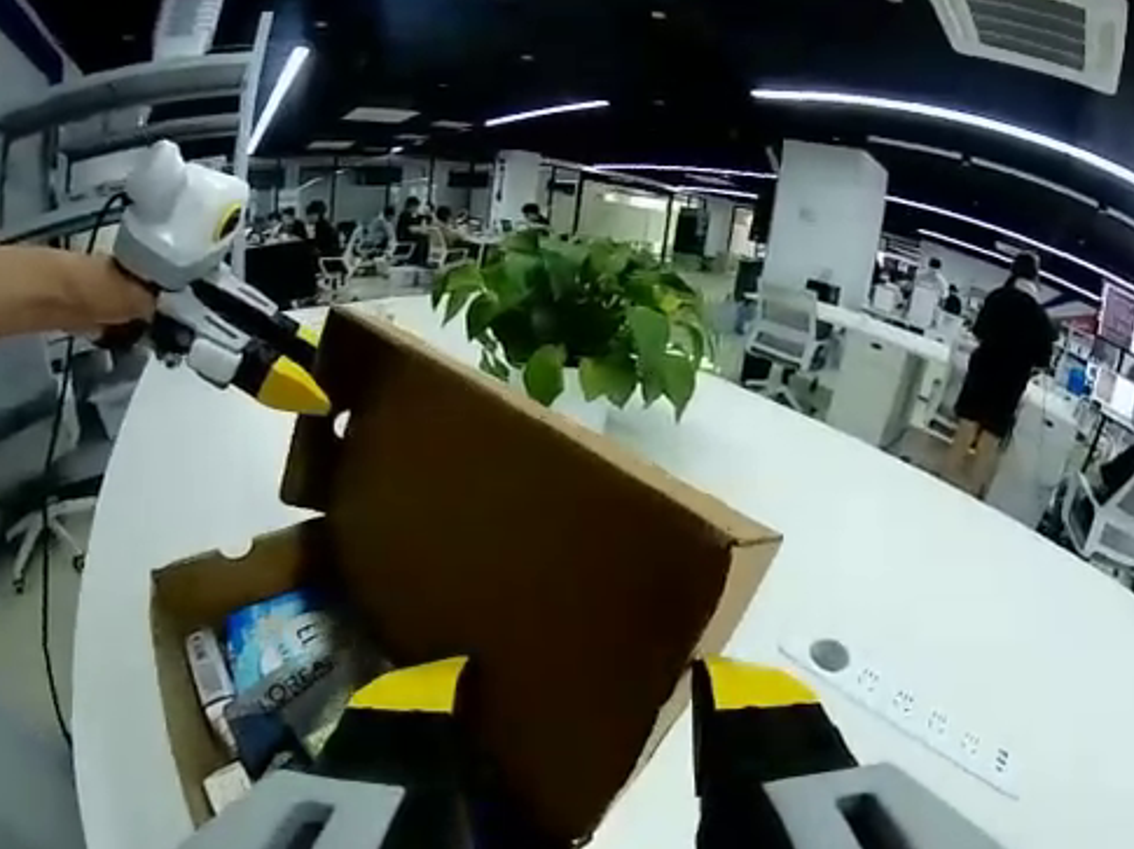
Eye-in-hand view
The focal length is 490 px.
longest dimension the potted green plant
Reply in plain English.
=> A ruler laid along the potted green plant would read about 36.8 cm.
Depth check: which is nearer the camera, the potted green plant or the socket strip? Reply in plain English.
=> Checking the potted green plant against the socket strip, the one with less depth is the socket strip.
